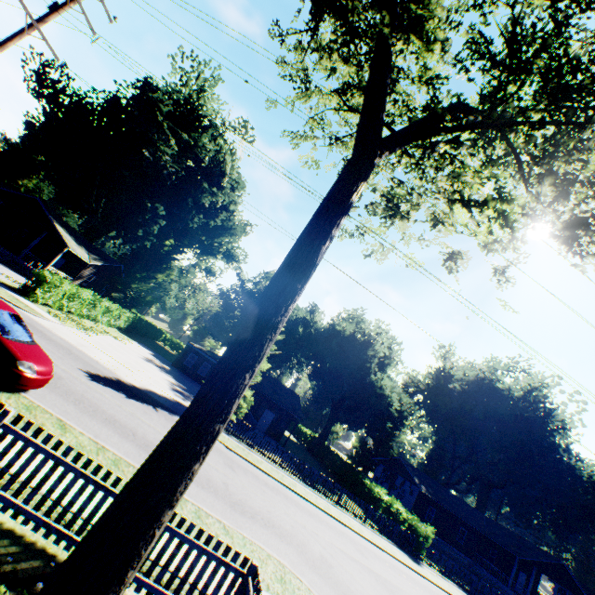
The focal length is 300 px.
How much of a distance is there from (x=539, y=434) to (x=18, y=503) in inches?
2636

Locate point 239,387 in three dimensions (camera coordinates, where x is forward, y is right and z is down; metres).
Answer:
(3.81, -0.74, 1.15)

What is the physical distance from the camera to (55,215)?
3123cm

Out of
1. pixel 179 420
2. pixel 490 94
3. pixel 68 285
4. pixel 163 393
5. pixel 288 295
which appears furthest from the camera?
pixel 68 285

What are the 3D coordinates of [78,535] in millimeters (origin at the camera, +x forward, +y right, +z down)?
(4883, -3593, 3899)

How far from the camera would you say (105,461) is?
25.6ft

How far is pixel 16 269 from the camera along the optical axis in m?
29.3

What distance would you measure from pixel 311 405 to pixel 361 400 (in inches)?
1270

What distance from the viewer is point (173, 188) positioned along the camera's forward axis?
133 ft

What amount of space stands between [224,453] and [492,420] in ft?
195

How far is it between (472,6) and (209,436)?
37.8 feet

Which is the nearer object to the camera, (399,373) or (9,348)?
(9,348)

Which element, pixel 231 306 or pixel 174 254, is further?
pixel 231 306

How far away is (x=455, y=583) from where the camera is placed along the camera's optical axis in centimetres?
2288

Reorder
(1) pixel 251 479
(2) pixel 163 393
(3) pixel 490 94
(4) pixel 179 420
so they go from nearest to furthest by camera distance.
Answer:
(4) pixel 179 420 < (3) pixel 490 94 < (1) pixel 251 479 < (2) pixel 163 393

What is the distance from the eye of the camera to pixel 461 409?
6062cm

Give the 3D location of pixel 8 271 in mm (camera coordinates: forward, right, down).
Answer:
(25688, -24925, -2288)

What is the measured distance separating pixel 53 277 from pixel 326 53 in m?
21.7

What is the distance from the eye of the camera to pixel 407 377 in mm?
70812

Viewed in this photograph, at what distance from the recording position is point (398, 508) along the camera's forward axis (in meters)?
25.3

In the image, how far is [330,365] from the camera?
41.8 meters

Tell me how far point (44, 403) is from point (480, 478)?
7817cm
